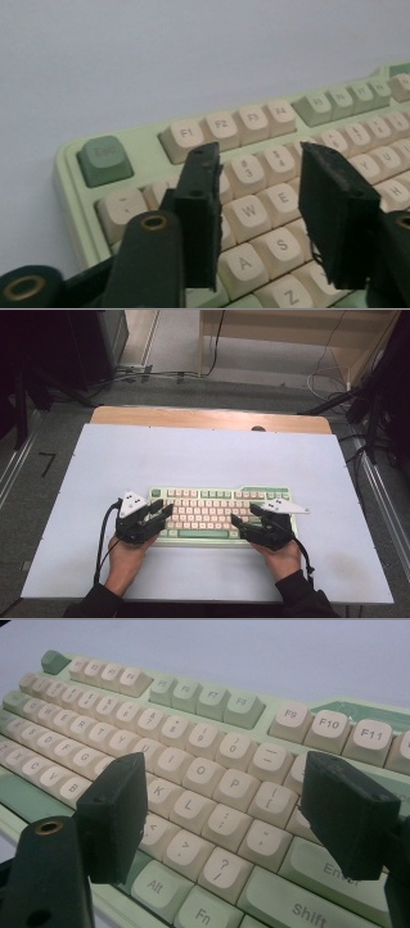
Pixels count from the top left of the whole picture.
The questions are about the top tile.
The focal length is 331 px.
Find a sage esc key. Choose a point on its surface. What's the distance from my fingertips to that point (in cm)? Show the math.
Where the fingertips would meet: at (256, 185), depth ≈ 11.2 cm
Sage esc key: at (104, 160), depth ≈ 13.3 cm
Ahead = object depth - fingertip depth = 13.3 - 11.2 = 2.1 cm
Right of the fingertips ≈ -5.9 cm
Down from the fingertips ≈ -0.9 cm
Straight-line distance = √(ahead² + right² + down²) = √(2.1² + (-5.9)² + (-0.9)²) = 6.3 cm
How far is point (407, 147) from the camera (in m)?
0.191
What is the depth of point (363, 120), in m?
0.204
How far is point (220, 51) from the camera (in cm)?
28.1
